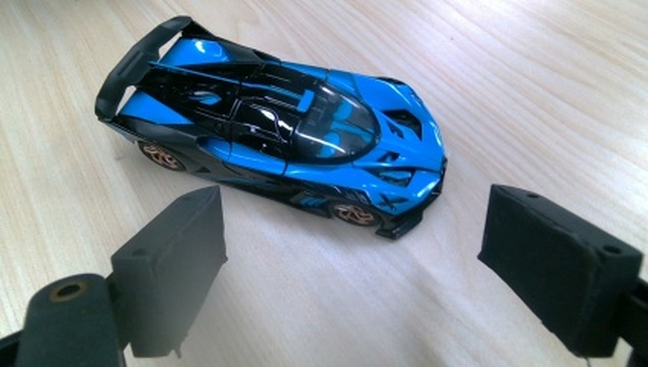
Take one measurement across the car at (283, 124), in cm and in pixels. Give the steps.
Actual size ≈ 14.7 cm
Edges: (112, 70), (444, 176)
Size in the image = √((444 − 112)² + (176 − 70)²) = 349 px
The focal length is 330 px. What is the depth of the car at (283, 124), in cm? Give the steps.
Depth = focal length × actual size / size in the image = 330 × 14.7 / 349 = 13.9 cm
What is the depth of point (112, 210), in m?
0.148
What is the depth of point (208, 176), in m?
0.146
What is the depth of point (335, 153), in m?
0.130
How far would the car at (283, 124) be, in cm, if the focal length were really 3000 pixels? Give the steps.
Depth = focal length × actual size / size in the image = 3000 × 14.7 / 349 = 126.4 cm
